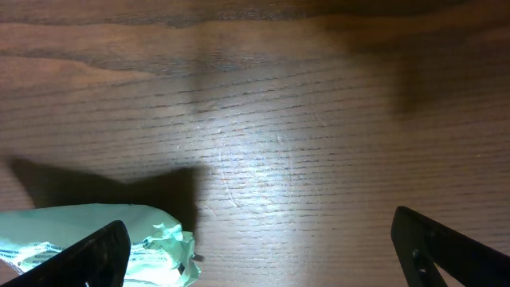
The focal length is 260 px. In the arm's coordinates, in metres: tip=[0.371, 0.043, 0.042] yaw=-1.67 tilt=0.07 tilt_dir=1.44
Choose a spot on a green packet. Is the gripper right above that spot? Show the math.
Green packet: pixel (40, 231)
Going straight down, the gripper lands at: (260, 166)
Error right in the picture ≈ -0.114 m
Error up in the picture ≈ -0.028 m
Picture right, in the arm's axes = (cos(yaw), sin(yaw)) = (cos(-1.67), sin(-1.67)) = (-0.099, -0.995)
Picture up, in the arm's axes = (-sin(yaw), cos(yaw)) = (0.995, -0.099)
Move = error right × picture right + error up × picture up = -0.114 × (-0.099, -0.995) + (-0.028) × (0.995, -0.099) = (-0.017, 0.116) m
New position = tip + move = (0.371, 0.043) + (-0.017, 0.116) = (0.354, 0.159) m
Length of the move = √((-0.017)² + 0.116²) = 0.117 m
Lined up (within 0.02 m)? 0.117 ≥ 0.02, so no
